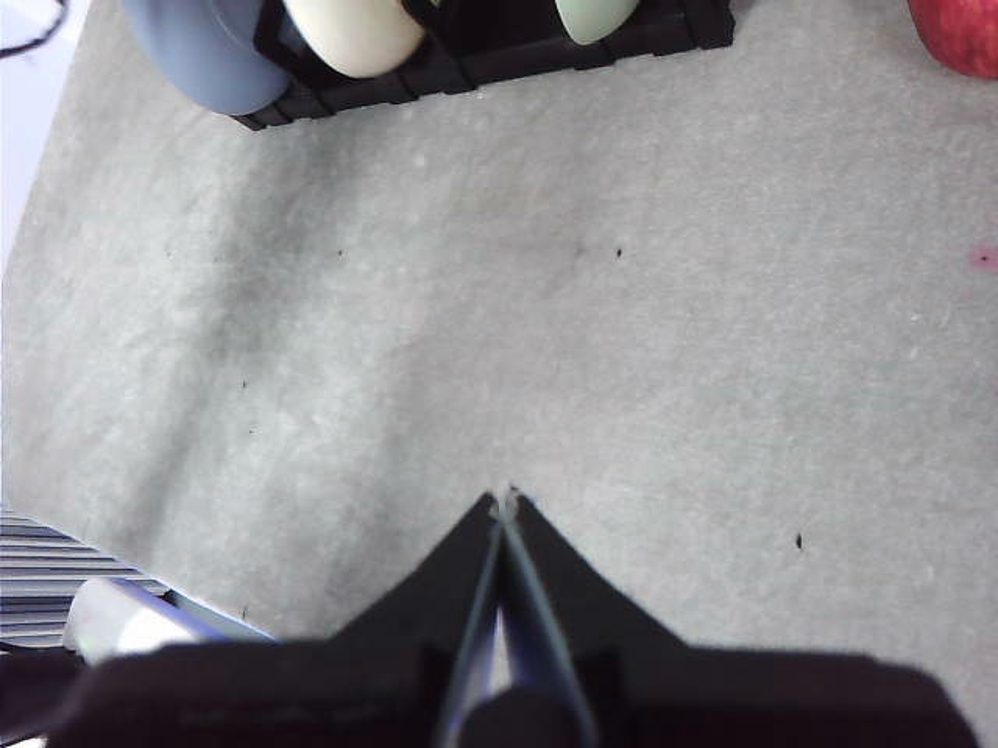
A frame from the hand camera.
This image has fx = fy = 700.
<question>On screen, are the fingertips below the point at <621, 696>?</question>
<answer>No.</answer>
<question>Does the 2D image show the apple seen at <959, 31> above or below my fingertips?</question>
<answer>The apple seen at <959, 31> appears above the fingertips in the 2D image.</answer>
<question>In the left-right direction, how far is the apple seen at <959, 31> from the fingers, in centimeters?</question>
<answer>17 cm to the right.</answer>
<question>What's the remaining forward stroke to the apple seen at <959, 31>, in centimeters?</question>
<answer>Looks like 18 cm.</answer>
